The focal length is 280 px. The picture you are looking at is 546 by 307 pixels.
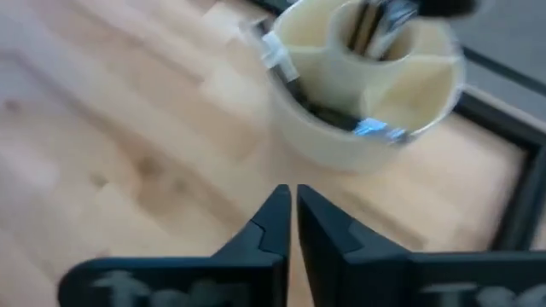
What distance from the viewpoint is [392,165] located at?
276 millimetres

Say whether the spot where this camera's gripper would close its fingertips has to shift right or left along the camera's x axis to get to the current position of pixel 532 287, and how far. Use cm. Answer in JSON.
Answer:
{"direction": "right", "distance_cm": 2.3}

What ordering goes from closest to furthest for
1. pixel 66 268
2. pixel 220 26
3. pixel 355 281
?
pixel 355 281
pixel 66 268
pixel 220 26

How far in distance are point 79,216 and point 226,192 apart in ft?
0.457

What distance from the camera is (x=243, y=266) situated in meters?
0.035

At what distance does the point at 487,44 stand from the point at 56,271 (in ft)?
6.167

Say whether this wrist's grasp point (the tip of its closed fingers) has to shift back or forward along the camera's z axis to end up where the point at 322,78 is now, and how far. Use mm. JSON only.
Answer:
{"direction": "forward", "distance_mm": 113}

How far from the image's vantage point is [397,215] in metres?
0.258

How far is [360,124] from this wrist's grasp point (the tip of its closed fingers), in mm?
105

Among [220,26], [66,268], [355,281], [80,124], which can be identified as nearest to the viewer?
[355,281]

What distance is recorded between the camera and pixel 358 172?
10.63 inches

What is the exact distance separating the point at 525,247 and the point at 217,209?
0.883 feet

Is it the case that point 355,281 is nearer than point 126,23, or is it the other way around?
point 355,281

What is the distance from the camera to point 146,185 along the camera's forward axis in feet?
0.887

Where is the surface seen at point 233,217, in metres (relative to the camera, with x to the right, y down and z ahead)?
(-0.036, 0.062, 0.258)

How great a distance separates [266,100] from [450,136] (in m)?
0.196

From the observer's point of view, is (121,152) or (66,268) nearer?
(66,268)

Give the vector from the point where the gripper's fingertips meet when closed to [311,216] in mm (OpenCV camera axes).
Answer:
(1, 1, -28)

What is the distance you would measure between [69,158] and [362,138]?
0.284 metres

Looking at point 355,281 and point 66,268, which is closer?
point 355,281

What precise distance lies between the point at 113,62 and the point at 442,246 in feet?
1.306

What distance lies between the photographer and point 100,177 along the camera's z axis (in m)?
0.273

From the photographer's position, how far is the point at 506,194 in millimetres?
263

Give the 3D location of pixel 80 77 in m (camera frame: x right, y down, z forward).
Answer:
(-0.222, -0.086, 0.319)

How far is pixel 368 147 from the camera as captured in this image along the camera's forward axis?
0.210m

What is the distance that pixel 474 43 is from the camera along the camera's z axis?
1427mm

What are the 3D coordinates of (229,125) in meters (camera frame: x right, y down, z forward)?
(-0.045, -0.027, 0.295)
